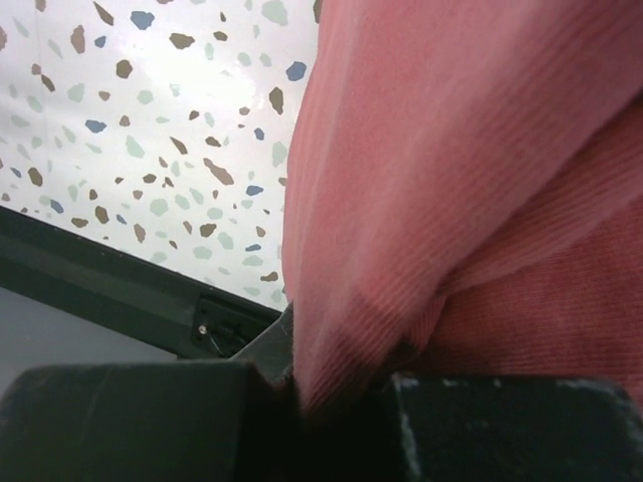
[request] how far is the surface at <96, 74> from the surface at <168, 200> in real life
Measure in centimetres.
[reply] 11.4 cm
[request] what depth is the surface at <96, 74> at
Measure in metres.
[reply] 0.316 m
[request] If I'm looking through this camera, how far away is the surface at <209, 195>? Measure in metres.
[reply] 0.351 m
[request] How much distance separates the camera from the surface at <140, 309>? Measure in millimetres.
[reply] 429 mm
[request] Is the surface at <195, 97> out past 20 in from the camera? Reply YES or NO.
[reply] NO
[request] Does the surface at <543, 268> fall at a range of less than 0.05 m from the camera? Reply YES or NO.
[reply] NO
